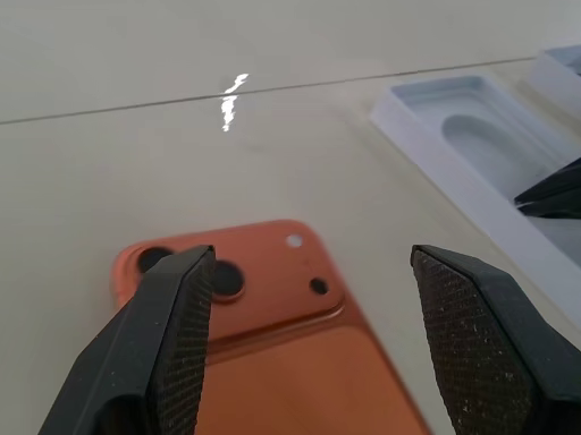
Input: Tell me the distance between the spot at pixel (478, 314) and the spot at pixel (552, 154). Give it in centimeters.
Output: 28.4 cm
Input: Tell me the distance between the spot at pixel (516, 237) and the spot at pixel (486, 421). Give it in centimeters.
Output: 18.8 cm
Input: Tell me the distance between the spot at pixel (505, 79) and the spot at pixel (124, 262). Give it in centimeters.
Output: 36.9 cm
